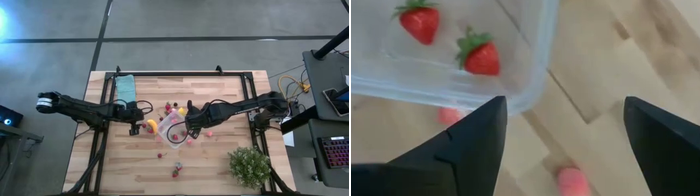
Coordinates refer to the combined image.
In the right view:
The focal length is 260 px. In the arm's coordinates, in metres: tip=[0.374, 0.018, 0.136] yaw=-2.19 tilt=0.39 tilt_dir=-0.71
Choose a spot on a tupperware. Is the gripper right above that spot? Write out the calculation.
Tupperware: at (364, 24)
Where the gripper would land: (554, 87)
Offset right in the image ≈ -0.176 m
Offset up in the image ≈ 0.057 m
Image right, in the arm's axes = (cos(yaw), sin(yaw)) = (cos(-2.19), sin(-2.19)) = (-0.580, -0.814)
Image up, in the arm's axes = (-sin(yaw), cos(yaw)) = (0.814, -0.580)
Move = offset right * image right + offset up * image up = -0.176 * (-0.580, -0.814) + 0.057 * (0.814, -0.580) = (0.148, 0.110) m
New position = tip + move = (0.374, 0.018) + (0.148, 0.110) = (0.522, 0.128) m
Length of the move = sqrt(0.148^2 + 0.110^2) = 0.184 m
Lined up (within 0.02 m)? 0.184 >= 0.02, so no
